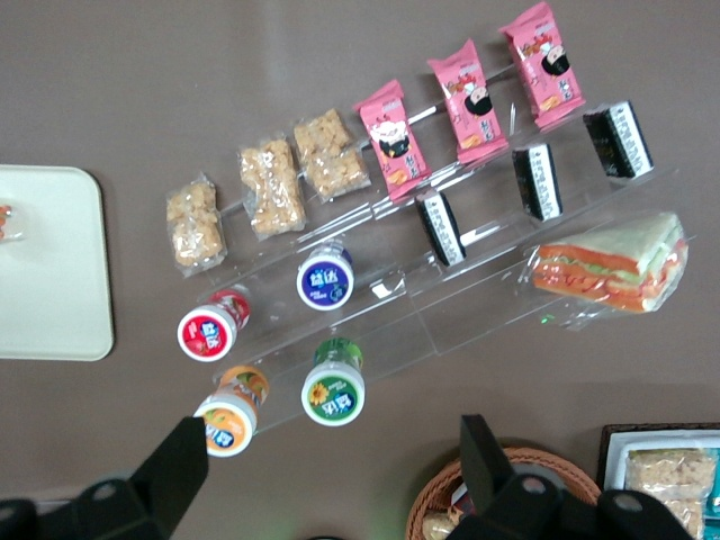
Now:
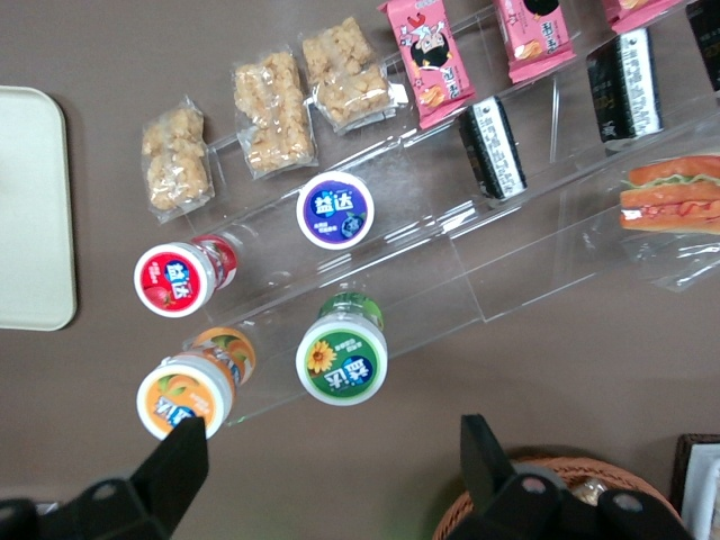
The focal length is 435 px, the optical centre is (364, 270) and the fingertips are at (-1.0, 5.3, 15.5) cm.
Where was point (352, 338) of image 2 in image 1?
[339, 380]
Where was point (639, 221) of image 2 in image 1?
[544, 284]
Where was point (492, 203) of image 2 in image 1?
[441, 268]
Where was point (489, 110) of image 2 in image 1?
[436, 204]
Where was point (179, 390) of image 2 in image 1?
[220, 419]
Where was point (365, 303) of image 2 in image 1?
[348, 347]
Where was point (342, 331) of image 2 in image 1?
[332, 376]
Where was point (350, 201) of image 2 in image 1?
[336, 276]
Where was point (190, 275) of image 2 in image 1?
[219, 330]
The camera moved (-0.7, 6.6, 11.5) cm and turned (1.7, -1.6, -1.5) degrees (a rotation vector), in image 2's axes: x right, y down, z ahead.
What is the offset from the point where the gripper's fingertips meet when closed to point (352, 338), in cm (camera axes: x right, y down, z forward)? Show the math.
Match in image 1: (339, 380)
Lens distortion: small
With the camera's turn undone = (339, 380) rotated by (-1.7, 1.6, 1.5) degrees = (348, 393)
Disparity in y = 393 − 338 = 55 px
Pixels from centre = 393 − 270 = 123 px
Depth = (focal length × move down − pixels from centre × move ahead) / disparity = (435 × 6.6 − 123 × 11.5) / 55 = (2871 − 1414.5) / 55 = 1456.5 / 55 = 26.5 cm
Right of the camera = (x − centre x) × depth / focal length = (352 − 364) × 26.5 / 435 = -0.7 cm
Down from the camera = (y − centre y) × depth / focal length = (338 − 270) × 26.5 / 435 = 4.1 cm
Offset = (right, down, depth) − fingertips = (-0.7, 4.1, 26.5) − (-1.0, 5.3, 15.5) = (0.3, -1.2, 11.0) cm
If I closed now, would that point be between the fingertips? no
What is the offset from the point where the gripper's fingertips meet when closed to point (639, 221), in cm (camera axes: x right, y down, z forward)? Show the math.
Match in image 1: (544, 284)
Lens distortion: small
With the camera's turn undone = (544, 284) rotated by (-1.7, 1.6, 1.5) degrees = (558, 302)
Disparity in x = 558 − 639 = -81 px
Pixels from centre = 558 − 364 = 194 px
Depth = (focal length × move right − pixels from centre × move ahead) / disparity = (435 × (-0.7) − 194 × 11.5) / (-81) = (-304.5 − 2231) / (-81) = -2535.5 / (-81) = 31.3 cm
Right of the camera ≈ 20.0 cm
Down from the camera ≈ -3.6 cm
Offset = (right, down, depth) − fingertips = (20.0, -3.6, 31.3) − (-1.0, 5.3, 15.5) = (21.0, -8.9, 15.8) cm
If I closed now, would that point be between the fingertips? no
